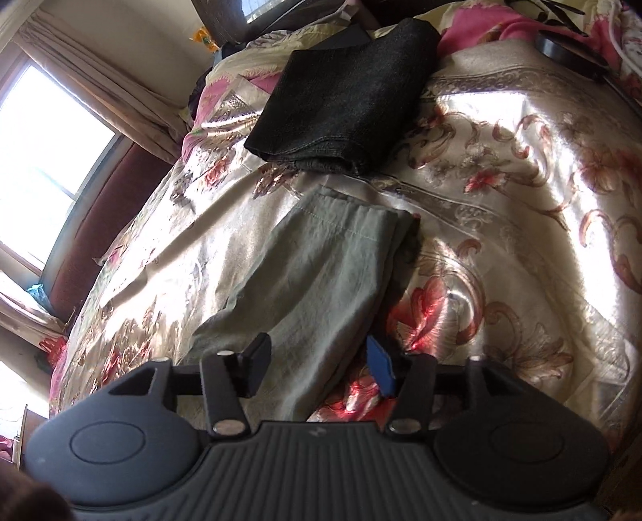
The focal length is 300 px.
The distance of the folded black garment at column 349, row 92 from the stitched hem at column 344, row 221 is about 7.4 inches.
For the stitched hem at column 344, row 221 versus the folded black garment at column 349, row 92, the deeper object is the folded black garment.
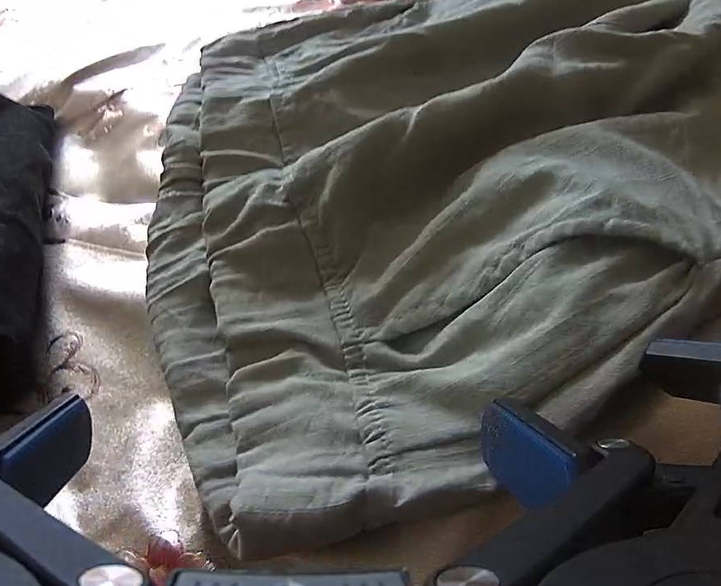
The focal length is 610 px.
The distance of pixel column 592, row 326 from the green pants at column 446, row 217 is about 2.8 inches.
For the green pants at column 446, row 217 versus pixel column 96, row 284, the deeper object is pixel column 96, row 284.
